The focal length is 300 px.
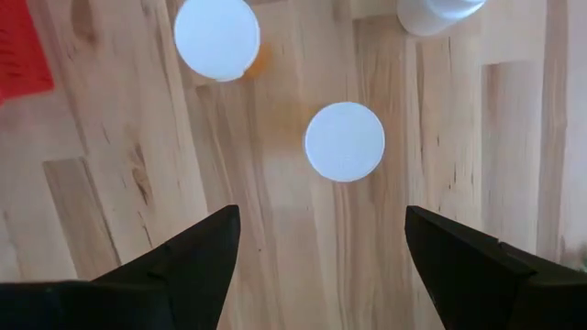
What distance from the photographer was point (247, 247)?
0.250 meters

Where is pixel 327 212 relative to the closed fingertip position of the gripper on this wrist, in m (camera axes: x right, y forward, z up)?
(0.014, 0.131, -0.019)

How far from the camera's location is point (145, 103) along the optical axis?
9.01 inches

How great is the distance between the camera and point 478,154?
22.6 cm

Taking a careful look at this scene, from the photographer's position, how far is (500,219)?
0.236 m

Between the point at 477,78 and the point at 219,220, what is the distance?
21.4 cm

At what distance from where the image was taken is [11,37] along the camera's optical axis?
195 mm

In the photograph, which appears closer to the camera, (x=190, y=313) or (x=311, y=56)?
(x=190, y=313)

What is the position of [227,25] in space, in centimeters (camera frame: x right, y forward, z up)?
(-3.6, 15.2, 7.3)

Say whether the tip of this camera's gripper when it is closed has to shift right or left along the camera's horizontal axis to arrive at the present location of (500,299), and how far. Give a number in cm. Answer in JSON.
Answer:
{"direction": "right", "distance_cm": 3.3}

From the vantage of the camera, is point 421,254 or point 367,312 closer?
point 421,254

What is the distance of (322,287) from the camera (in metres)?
0.255

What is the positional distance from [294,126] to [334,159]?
0.072m

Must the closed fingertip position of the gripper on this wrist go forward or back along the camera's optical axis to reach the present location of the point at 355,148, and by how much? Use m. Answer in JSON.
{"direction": "forward", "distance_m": 0.054}

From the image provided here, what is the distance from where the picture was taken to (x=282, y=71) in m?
0.219

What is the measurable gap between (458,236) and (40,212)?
31.4 cm

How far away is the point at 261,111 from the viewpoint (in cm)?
22.6

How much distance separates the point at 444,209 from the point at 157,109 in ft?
0.786

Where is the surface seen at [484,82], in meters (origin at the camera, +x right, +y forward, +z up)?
(0.137, 0.215, 0.061)

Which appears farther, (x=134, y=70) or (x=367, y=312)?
(x=367, y=312)

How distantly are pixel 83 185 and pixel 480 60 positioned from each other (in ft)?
1.062

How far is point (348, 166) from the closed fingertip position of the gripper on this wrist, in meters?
0.062

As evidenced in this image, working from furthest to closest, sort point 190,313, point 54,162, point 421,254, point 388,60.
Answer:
point 54,162 > point 388,60 > point 421,254 > point 190,313

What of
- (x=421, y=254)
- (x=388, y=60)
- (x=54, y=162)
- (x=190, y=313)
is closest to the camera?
(x=190, y=313)

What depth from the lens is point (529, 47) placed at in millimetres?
209

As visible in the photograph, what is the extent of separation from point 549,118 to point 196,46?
0.250 meters

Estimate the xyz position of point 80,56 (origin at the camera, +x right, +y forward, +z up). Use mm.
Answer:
(-165, 223, 83)
